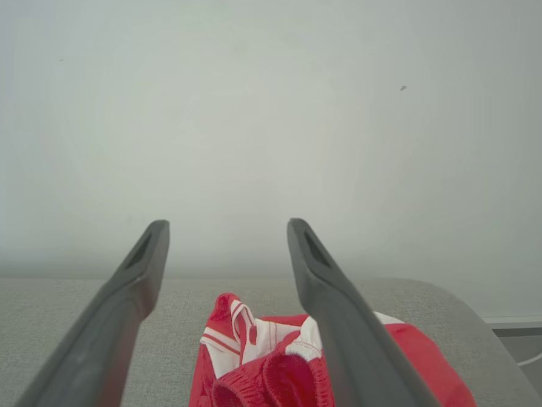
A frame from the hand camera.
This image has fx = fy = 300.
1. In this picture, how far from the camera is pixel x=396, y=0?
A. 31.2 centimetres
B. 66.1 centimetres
A
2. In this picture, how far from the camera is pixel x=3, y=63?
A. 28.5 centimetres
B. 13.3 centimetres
A
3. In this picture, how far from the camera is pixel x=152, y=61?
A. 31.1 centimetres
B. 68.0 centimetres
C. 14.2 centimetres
A
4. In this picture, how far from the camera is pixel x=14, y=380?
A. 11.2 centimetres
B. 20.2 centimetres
B
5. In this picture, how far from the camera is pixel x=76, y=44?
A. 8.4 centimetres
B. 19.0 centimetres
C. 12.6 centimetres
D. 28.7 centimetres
D
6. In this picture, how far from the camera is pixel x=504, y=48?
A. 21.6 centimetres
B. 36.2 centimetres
B
